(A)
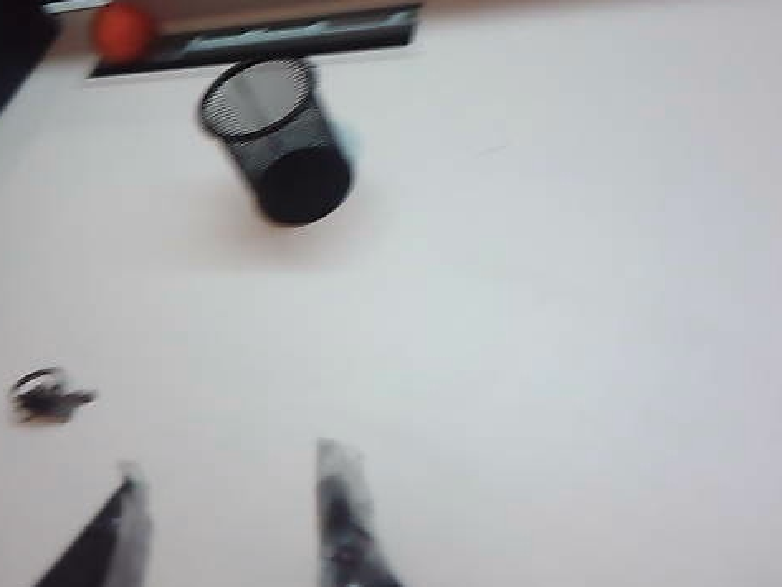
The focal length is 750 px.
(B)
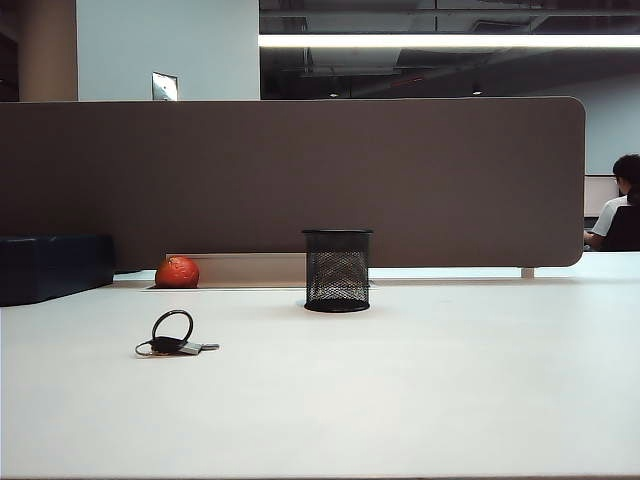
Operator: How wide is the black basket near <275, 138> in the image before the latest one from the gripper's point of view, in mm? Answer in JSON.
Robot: {"result_mm": 74}
